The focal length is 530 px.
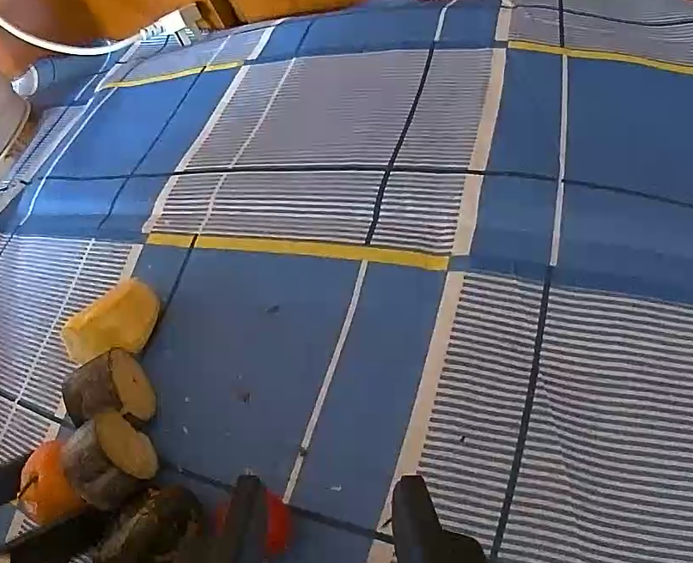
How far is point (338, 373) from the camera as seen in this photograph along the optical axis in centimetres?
20.1

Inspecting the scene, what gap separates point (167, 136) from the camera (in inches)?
12.98

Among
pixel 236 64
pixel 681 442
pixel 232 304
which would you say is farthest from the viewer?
pixel 236 64

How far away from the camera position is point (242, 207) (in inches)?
10.48

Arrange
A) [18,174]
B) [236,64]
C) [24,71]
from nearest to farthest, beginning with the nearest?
[236,64], [18,174], [24,71]

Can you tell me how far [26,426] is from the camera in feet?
0.766

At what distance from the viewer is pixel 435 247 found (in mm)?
218

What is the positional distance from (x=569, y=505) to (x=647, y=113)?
0.630 feet

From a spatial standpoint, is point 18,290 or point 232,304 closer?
point 232,304

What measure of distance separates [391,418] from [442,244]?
7.7cm

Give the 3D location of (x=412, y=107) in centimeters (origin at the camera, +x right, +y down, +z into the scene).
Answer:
(3.5, -9.4, 27.1)

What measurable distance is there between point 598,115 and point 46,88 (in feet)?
1.741

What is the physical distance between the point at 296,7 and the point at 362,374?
33.6cm

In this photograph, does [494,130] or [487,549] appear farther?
[494,130]

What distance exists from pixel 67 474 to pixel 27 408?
3.97 inches

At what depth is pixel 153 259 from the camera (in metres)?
0.268

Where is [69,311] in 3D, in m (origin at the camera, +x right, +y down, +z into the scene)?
(-0.156, 0.013, 0.269)

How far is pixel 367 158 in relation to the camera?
25.7 cm

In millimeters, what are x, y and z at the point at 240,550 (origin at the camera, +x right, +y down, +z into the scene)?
(-19, 47, 83)

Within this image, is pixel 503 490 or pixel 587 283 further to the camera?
pixel 587 283

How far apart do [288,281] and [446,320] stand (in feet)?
0.241

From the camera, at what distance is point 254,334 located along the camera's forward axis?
0.730 ft

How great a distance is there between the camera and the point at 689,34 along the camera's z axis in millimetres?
245
